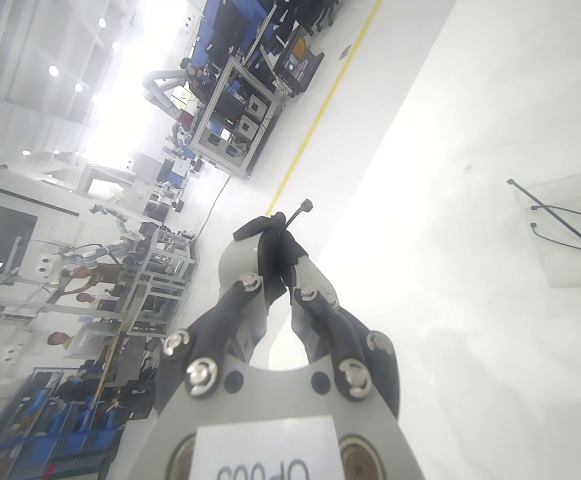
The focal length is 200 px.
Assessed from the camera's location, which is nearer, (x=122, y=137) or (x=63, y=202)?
(x=63, y=202)

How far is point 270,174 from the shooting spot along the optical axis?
2635 mm

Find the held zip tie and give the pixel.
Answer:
[298, 214]

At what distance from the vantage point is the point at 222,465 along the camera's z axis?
0.045 m

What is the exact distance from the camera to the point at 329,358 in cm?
6.8

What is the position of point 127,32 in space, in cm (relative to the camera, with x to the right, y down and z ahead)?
(-318.7, -431.9, 425.0)

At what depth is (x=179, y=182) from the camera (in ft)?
18.701

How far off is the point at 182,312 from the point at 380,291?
3.768 meters

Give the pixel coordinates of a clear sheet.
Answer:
(555, 267)

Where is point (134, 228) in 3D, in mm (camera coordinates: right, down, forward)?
(-2961, -203, 4137)

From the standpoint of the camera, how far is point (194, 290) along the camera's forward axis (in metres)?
3.360

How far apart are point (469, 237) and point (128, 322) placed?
4384mm

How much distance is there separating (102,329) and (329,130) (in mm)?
4495

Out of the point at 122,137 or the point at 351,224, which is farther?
the point at 122,137

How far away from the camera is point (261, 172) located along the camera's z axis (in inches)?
113.82

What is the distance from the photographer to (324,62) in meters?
2.543

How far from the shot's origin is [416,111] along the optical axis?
1.354 feet

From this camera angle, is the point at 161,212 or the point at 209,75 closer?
the point at 209,75

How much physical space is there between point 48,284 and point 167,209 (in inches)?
118.14
